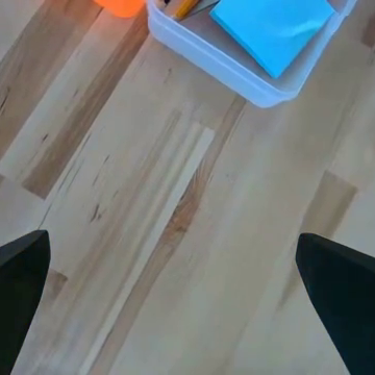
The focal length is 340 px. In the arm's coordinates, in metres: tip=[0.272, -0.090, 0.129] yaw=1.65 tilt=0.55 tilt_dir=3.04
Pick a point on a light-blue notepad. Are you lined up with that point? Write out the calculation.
Light-blue notepad: pixel (272, 25)
Spot straight below the gripper: (143, 254)
Error right in the image ~ 0.101 m
Error up in the image ~ 0.182 m
Image right, in the arm's axes = (cos(yaw), sin(yaw)) = (cos(1.65), sin(1.65)) = (-0.079, 0.997)
Image up, in the arm's axes = (-sin(yaw), cos(yaw)) = (-0.997, -0.079)
Move = error right * image right + error up * image up = 0.101 * (-0.079, 0.997) + 0.182 * (-0.997, -0.079) = (-0.189, 0.086) m
Target = tip + move = (0.272, -0.090) + (-0.189, 0.086) = (0.083, -0.004) m
Length of the move = sqrt((-0.189)**2 + 0.086**2) = 0.208 m
Lined up (within 0.02 m)? 0.208 >= 0.02, so no
